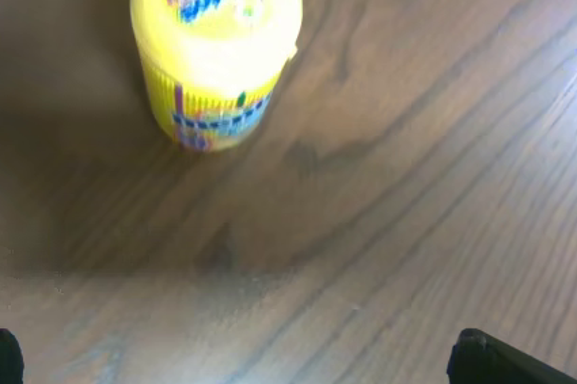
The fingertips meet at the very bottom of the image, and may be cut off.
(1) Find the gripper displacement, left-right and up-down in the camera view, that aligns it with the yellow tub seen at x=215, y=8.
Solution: left by 0.2 in, then up by 2.7 in
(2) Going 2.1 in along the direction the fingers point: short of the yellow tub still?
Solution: yes
